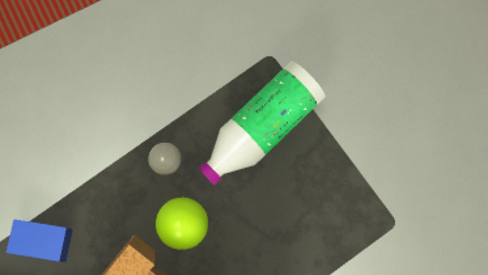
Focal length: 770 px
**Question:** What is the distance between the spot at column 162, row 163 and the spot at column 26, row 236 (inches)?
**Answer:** 7.8 in

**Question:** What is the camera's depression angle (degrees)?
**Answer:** 79 deg

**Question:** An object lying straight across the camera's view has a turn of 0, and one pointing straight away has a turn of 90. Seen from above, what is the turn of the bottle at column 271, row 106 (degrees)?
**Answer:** 44 deg

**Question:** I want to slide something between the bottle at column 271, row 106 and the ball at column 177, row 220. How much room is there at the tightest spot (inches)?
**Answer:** 1.2 in

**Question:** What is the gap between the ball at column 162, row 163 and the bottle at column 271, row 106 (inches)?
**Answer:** 1.1 in

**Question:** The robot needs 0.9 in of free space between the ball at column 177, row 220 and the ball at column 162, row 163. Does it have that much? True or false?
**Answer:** true

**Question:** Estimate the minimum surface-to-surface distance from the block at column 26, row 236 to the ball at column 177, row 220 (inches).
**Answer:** 4.6 in

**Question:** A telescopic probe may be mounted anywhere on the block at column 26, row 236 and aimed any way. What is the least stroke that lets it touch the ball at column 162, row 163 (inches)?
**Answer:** 5.2 in

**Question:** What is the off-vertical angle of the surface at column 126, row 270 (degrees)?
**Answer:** 78 deg

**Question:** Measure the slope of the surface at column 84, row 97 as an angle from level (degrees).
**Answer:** 0 deg

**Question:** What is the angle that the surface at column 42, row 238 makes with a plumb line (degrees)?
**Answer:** 90 deg

